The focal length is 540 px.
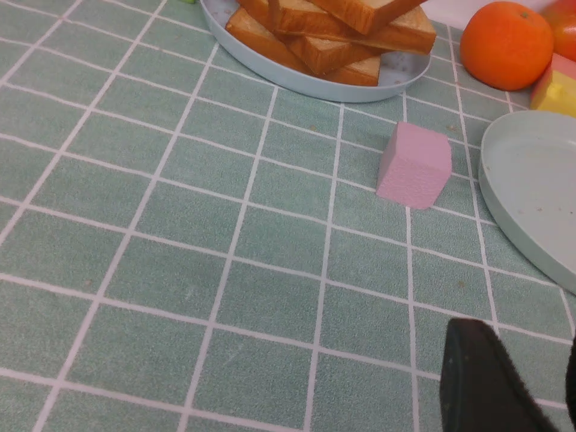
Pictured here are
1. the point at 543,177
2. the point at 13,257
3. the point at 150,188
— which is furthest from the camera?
the point at 543,177

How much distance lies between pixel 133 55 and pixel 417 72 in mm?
223

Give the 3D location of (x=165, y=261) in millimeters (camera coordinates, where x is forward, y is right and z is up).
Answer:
(269, -60, -22)

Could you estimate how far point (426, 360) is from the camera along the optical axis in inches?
10.51

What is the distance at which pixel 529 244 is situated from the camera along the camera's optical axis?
325 mm

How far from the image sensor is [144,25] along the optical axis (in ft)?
1.332

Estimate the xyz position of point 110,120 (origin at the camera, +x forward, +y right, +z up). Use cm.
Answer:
(32.8, -10.4, 5.6)

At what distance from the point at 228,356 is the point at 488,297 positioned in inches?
6.21

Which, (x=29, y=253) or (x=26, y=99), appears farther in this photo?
(x=26, y=99)

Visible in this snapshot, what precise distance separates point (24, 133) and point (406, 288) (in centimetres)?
22.4

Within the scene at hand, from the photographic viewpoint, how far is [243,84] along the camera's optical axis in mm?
389

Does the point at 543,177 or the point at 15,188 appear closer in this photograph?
the point at 15,188

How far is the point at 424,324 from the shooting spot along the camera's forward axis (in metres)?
0.283

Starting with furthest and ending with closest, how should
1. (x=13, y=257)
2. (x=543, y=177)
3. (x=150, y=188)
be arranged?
(x=543, y=177) → (x=150, y=188) → (x=13, y=257)

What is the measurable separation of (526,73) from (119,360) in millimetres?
393

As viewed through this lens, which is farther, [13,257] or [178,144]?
[178,144]

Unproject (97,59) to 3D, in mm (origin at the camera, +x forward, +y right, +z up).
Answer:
(365, -124, 102)

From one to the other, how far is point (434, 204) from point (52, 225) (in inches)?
8.85

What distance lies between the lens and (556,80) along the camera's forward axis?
1.410 ft

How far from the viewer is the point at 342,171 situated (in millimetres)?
352

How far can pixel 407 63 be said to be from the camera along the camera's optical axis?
45.5 centimetres

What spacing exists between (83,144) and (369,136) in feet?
0.617

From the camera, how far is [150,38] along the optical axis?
0.397m
